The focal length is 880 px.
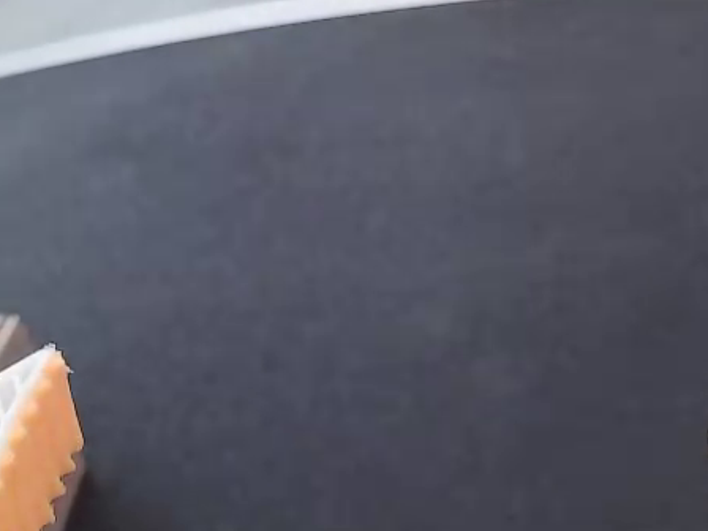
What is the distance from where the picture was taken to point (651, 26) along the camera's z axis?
0.773 meters

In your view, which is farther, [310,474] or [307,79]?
[307,79]

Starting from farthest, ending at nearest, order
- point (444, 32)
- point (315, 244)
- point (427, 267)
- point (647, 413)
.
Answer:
point (444, 32)
point (315, 244)
point (427, 267)
point (647, 413)

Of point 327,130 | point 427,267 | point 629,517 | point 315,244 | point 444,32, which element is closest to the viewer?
point 629,517

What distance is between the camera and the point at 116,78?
920 millimetres

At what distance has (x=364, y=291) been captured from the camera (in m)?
0.476

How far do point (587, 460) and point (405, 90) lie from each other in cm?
44.3

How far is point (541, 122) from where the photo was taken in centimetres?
62.1

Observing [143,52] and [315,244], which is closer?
[315,244]

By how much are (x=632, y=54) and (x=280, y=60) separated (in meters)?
0.346

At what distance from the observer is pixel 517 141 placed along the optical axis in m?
0.601

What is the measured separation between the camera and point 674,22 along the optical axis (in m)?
0.771

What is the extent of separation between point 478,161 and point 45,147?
423mm

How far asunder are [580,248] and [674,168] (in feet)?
0.370

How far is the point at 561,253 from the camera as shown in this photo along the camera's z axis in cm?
47.3

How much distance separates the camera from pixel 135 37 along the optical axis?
3.503 feet

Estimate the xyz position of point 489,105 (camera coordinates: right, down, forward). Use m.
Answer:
(0.105, -0.125, 0.665)

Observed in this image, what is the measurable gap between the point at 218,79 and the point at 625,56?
39.0 centimetres

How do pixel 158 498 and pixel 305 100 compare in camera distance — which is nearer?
pixel 158 498

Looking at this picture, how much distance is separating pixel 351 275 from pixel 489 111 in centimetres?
22.9

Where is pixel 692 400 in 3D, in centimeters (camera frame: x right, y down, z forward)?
(14.9, 6.1, 35.6)

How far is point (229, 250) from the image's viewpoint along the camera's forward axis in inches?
21.37

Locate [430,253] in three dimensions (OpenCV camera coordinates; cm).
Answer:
(4.4, -0.7, 49.7)
